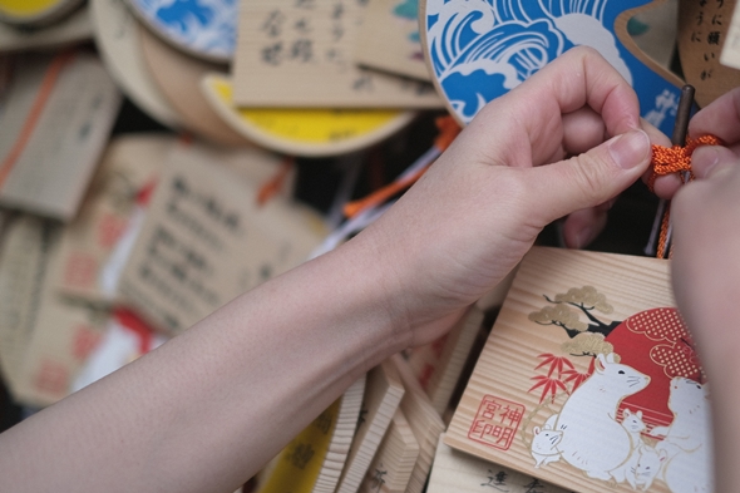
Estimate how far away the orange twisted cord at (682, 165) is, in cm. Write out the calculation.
Edges: (714, 134), (652, 253)
Physical size ≈ 5.0 cm
Apparent size = √((714 - 652)² + (253 - 134)²) = 134 px
Focal length ≈ 1370 px
Distance from the camera = focal length × physical size / apparent size = 1370 × 5.0 / 134 = 51.1 cm
